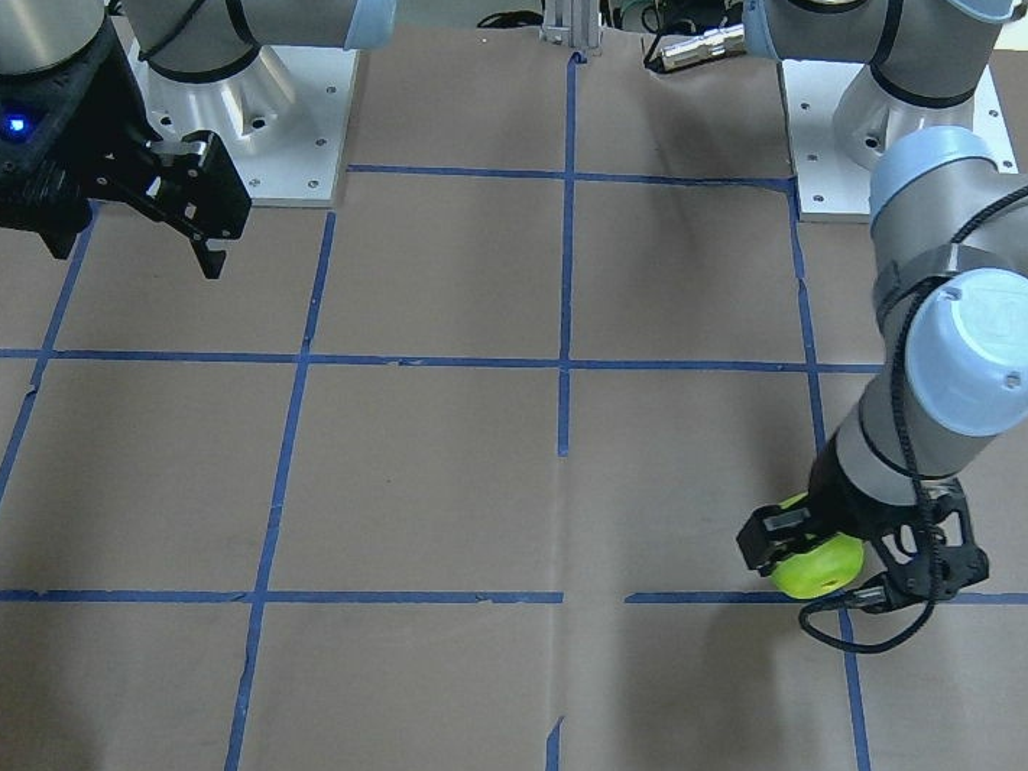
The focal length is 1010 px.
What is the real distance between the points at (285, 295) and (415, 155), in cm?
22.5
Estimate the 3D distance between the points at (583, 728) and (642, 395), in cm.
31.7
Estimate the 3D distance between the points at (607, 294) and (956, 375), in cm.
55.8
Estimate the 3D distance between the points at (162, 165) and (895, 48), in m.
0.689
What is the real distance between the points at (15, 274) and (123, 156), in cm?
57.7
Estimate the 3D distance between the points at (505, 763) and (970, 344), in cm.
49.5
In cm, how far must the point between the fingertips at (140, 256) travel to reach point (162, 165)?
10.3
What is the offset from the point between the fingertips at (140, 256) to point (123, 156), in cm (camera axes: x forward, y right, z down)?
-9.0, 3.6, -3.5
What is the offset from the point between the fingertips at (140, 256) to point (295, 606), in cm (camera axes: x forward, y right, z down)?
21.7, 2.1, 25.0
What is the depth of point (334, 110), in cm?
110.8
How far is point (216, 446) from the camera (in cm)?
90.9
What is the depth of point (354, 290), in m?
1.004
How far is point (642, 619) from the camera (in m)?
0.849
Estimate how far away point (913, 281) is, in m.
0.549
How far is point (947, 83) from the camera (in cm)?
99.8
